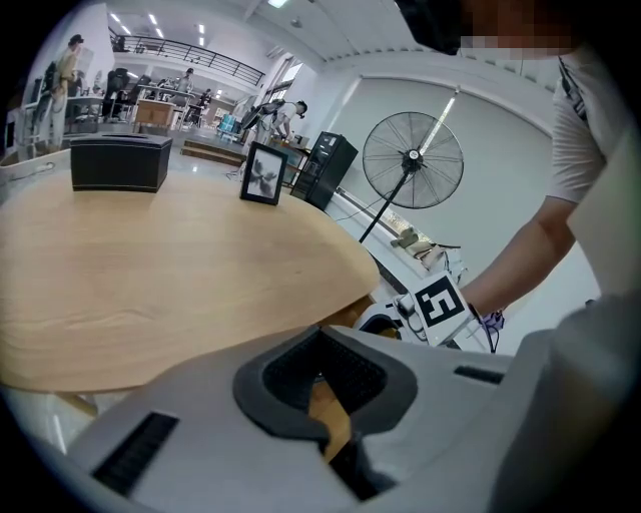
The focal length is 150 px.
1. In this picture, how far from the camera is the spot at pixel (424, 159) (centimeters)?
Around 91.5 cm.
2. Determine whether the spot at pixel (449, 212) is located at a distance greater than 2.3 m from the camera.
Nope
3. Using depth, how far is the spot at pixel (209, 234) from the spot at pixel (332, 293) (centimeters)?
Looks like 21.8 cm.
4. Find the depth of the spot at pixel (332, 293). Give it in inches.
Depth: 9.5 in.
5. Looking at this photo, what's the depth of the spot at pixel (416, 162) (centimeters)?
The camera is 93.5 cm from the spot at pixel (416, 162).
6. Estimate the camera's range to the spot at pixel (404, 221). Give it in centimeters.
Maybe 162.0 cm.
